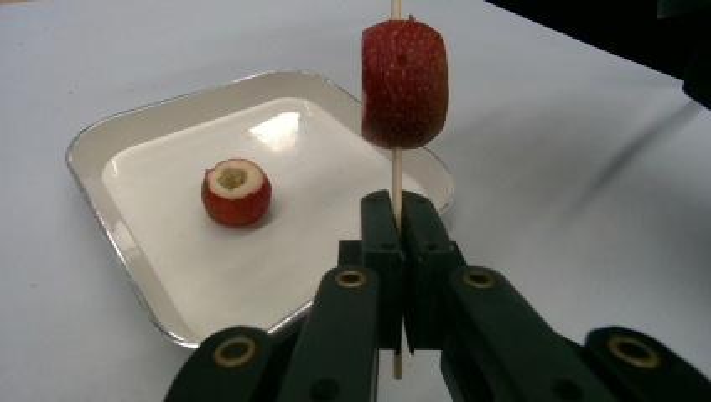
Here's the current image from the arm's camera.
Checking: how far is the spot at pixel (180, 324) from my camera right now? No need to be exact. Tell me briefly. Close to 13 cm.
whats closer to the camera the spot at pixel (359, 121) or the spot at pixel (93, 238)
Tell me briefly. Should be the spot at pixel (93, 238).
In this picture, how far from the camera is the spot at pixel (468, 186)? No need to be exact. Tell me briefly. Approximately 21 cm.
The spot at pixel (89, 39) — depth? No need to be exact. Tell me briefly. The spot at pixel (89, 39) sits about 28 cm away.
